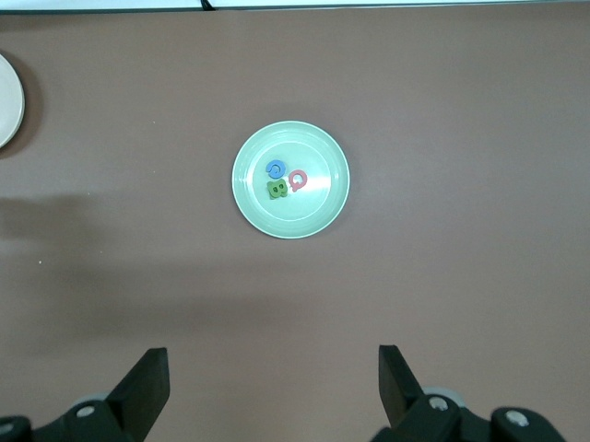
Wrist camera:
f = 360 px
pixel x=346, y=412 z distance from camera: 0.629 m
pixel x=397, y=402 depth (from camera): 0.119 m
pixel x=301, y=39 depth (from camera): 0.619 m
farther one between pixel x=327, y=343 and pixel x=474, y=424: pixel x=327, y=343
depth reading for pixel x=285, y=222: 0.617 m
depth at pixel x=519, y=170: 0.617 m
